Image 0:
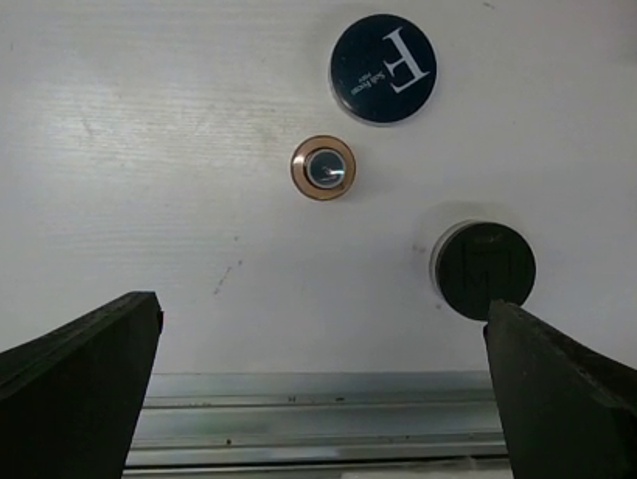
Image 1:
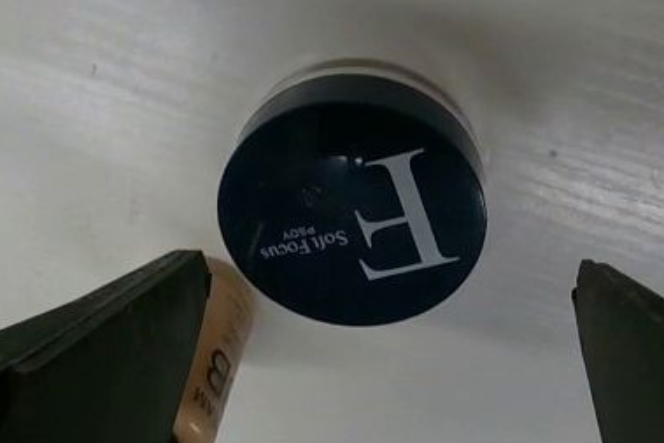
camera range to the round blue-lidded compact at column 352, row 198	6.2 inches
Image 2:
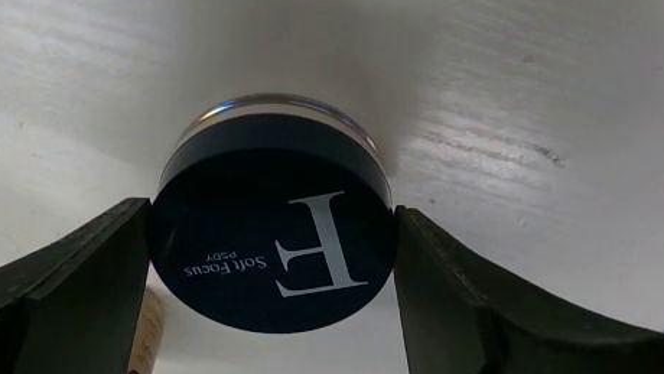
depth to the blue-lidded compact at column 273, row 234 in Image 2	5.5 inches
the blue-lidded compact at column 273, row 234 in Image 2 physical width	2.3 inches
